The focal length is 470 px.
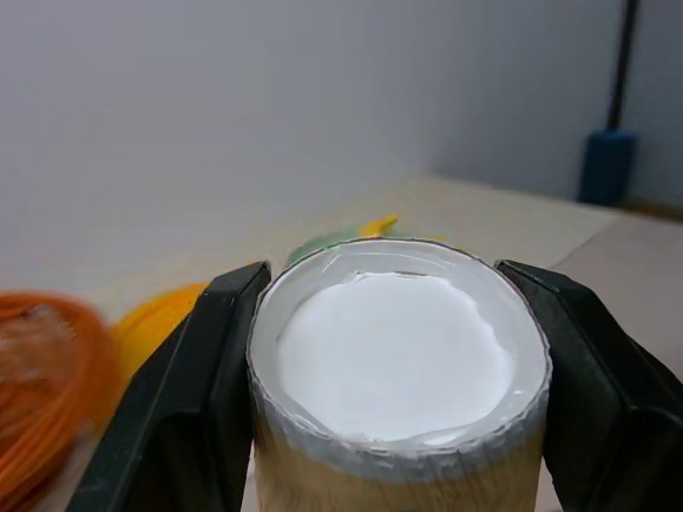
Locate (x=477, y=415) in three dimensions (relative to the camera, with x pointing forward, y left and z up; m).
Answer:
(0.066, -0.019, -0.023)

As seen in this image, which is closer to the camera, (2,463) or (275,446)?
(275,446)

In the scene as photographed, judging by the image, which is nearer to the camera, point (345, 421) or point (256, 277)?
point (345, 421)

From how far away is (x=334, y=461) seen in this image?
0.063m

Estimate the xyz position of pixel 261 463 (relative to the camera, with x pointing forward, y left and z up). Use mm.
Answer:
(77, 13, -34)

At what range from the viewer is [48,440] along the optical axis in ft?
0.844

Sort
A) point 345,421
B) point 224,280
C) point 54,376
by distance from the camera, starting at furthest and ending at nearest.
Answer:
1. point 54,376
2. point 224,280
3. point 345,421

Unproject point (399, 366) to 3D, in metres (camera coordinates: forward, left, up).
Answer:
(0.076, -0.009, -0.018)

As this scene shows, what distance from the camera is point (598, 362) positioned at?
6.3 centimetres

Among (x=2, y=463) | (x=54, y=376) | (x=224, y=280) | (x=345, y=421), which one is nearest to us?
(x=345, y=421)

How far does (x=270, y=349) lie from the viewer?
0.253 ft

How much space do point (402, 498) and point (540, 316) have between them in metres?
0.038

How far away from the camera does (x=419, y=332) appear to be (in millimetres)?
82

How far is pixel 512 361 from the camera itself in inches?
2.90

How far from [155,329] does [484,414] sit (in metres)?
0.395

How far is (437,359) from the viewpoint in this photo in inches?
3.02

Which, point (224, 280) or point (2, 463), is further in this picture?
point (2, 463)

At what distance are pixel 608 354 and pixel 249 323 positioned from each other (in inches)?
2.21

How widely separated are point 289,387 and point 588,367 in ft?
0.142

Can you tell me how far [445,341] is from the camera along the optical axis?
0.079 meters

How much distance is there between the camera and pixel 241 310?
3.12 inches

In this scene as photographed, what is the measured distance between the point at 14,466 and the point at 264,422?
0.806 feet

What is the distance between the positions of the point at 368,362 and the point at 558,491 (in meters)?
0.035
